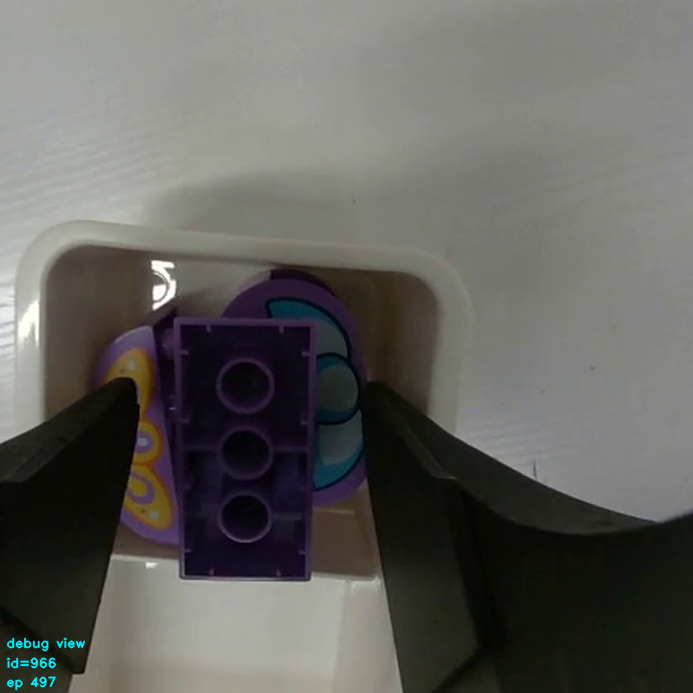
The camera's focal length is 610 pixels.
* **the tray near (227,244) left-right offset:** left 0.4 cm
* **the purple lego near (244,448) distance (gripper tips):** 1.5 cm
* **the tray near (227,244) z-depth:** 12.9 cm
